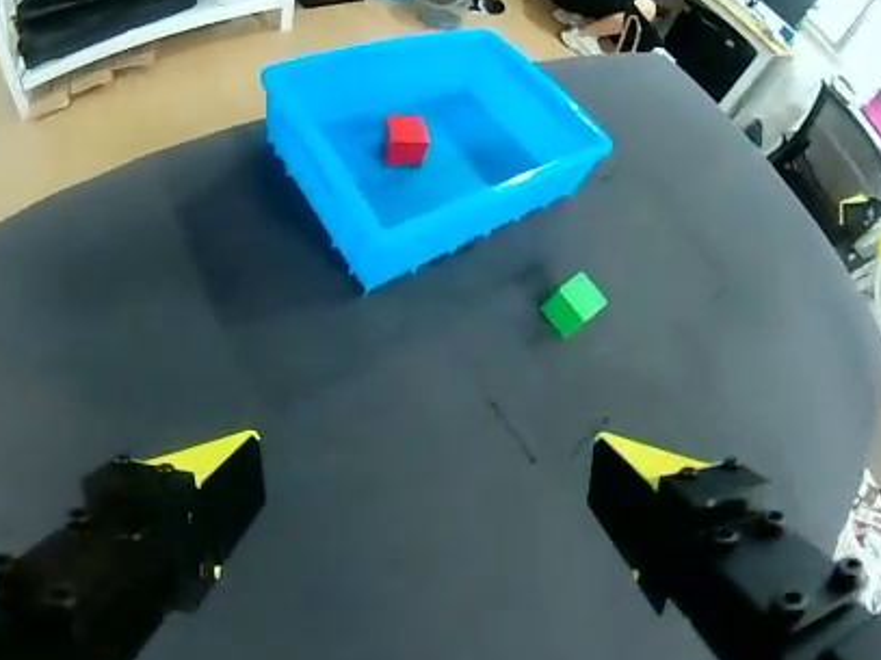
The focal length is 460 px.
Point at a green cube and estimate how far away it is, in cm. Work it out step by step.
Position in the image: (574, 301)
Endpoints: (550, 324), (595, 286)
Size in the image = sqrt((595 - 550)^2 + (324 - 286)^2) = 59 px
Real size: about 4.2 cm
Distance = focal length * real size / size in the image = 460 * 4.2 / 59 = 32.7 cm
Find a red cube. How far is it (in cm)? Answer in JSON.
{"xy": [408, 135], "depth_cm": 33.3}
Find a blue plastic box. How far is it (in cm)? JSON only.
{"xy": [514, 143], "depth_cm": 40.5}
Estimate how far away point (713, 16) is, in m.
1.675
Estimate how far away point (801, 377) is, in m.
0.365
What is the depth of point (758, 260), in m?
0.439
